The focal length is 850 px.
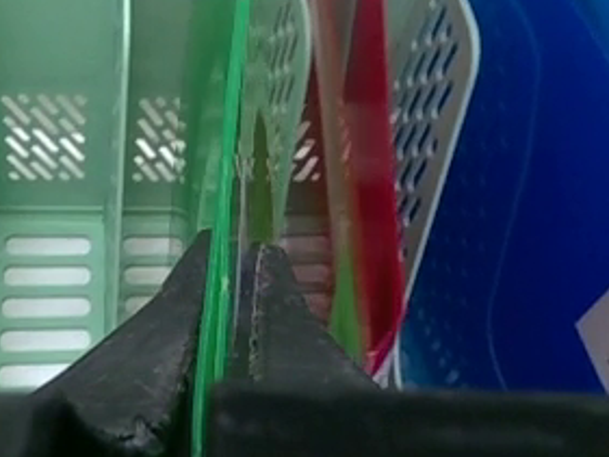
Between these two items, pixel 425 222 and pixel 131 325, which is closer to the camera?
pixel 131 325

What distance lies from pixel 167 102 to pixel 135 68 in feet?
0.123

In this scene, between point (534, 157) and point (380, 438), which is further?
point (534, 157)

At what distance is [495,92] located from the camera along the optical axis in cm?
42.6

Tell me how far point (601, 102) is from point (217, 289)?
0.264 metres

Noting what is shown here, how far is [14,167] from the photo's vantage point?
1.773ft

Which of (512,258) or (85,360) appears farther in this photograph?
(512,258)

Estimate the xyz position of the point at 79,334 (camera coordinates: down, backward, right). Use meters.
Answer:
(0.069, -0.558, -0.148)

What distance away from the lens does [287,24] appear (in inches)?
16.07

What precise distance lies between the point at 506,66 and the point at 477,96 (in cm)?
4.1

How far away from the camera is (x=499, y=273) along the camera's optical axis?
0.457 m

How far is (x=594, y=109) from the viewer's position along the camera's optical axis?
0.347 metres

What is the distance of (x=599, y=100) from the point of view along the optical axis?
1.123 ft

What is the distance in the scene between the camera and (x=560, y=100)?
37.1 cm

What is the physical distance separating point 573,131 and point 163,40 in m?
0.224

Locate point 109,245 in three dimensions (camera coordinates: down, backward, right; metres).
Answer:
(0.011, -0.586, -0.135)

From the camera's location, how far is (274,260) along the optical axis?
133 mm
